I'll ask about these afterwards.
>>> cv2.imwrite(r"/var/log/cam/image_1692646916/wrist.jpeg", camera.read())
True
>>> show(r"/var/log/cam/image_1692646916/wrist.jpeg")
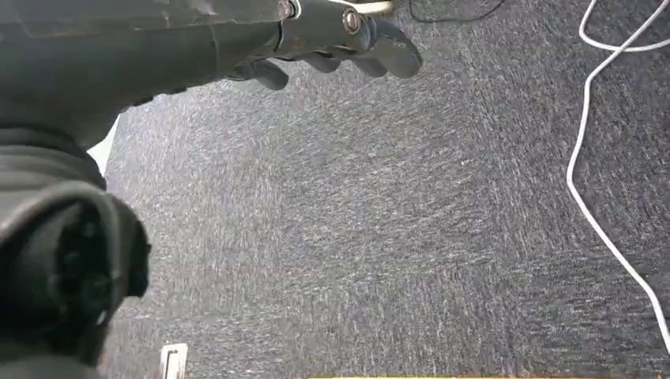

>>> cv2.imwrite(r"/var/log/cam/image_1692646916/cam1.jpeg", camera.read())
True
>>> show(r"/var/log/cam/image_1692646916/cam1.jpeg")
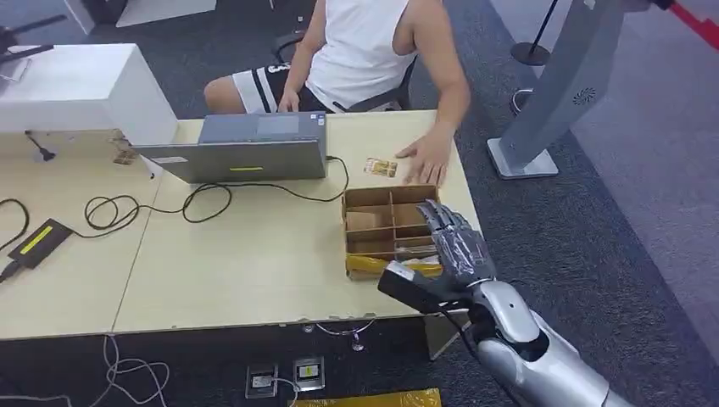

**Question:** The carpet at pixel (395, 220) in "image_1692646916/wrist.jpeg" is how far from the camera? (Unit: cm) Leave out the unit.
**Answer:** 63.2

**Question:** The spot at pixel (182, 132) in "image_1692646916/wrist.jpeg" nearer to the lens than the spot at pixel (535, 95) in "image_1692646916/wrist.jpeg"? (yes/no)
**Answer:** no

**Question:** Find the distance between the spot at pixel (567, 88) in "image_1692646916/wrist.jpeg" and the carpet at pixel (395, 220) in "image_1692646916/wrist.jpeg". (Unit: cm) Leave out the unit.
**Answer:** 36.8

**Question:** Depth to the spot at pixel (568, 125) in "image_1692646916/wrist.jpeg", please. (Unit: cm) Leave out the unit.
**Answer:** 54.2

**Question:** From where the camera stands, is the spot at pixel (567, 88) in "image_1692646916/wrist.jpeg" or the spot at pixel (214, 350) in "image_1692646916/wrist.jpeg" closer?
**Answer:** spot at pixel (567, 88) in "image_1692646916/wrist.jpeg"

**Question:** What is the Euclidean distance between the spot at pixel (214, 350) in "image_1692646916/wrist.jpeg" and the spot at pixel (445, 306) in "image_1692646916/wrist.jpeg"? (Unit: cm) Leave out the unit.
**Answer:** 55.9

